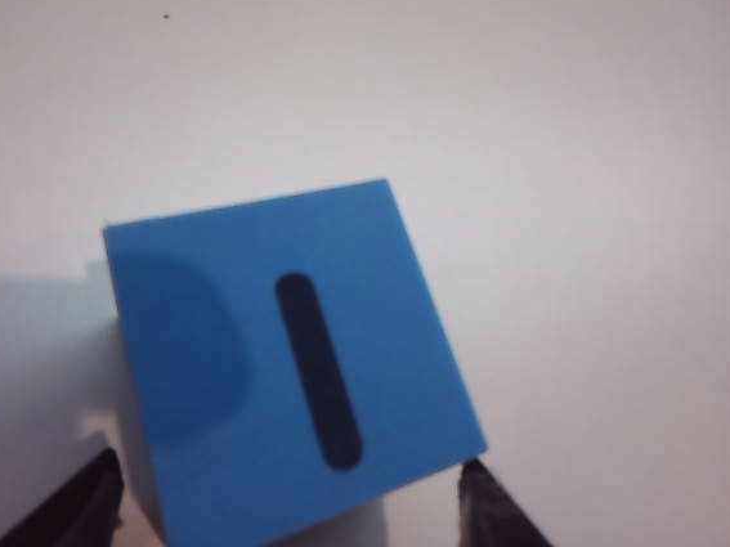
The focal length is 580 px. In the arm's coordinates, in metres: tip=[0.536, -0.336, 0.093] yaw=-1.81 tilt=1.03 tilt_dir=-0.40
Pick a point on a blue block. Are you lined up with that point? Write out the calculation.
Blue block: at (301, 393)
Spot straight below the gripper: (288, 473)
Offset right in the image ≈ -0.001 m
Offset up in the image ≈ 0.010 m
Image right, in the arm's axes = (cos(yaw), sin(yaw)) = (cos(-1.81), sin(-1.81)) = (-0.237, -0.972)
Image up, in the arm's axes = (-sin(yaw), cos(yaw)) = (0.972, -0.237)
Move = offset right * image right + offset up * image up = -0.001 * (-0.237, -0.972) + 0.010 * (0.972, -0.237) = (0.010, -0.001) m
New position = tip + move = (0.536, -0.336) + (0.010, -0.001) = (0.546, -0.337) m
Length of the move = sqrt(0.010^2 + (-0.001)^2) = 0.010 m
Lined up (within 0.02 m)? 0.010 < 0.02, so yes
